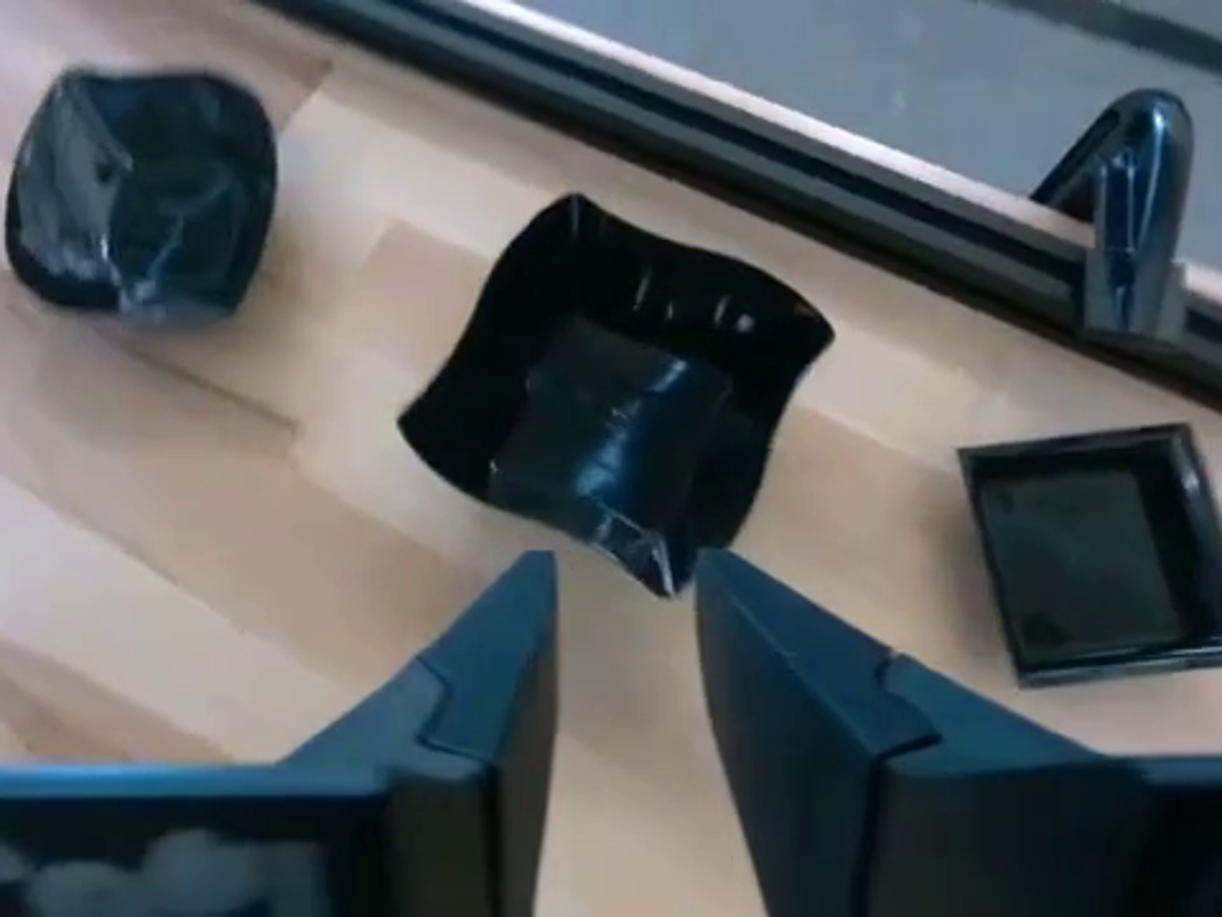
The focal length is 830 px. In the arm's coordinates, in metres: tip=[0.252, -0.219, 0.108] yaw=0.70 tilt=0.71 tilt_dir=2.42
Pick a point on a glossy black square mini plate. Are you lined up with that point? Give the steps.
Glossy black square mini plate: at (1121, 594)
Going straight down, the gripper lands at: (660, 674)
Offset right in the image ≈ 0.120 m
Offset up in the image ≈ 0.019 m
Image right, in the arm's axes = (cos(yaw), sin(yaw)) = (cos(0.70), sin(0.70)) = (0.765, 0.644)
Image up, in the arm's axes = (-sin(yaw), cos(yaw)) = (-0.644, 0.765)
Move = offset right * image right + offset up * image up = 0.120 * (0.765, 0.644) + 0.019 * (-0.644, 0.765) = (0.080, 0.092) m
Goal = tip + move = (0.252, -0.219) + (0.080, 0.092) = (0.332, -0.127) m
Distance to move = sqrt(0.080^2 + 0.092^2) = 0.122 m
Lined up (within 0.02 m)? 0.122 >= 0.02, so no
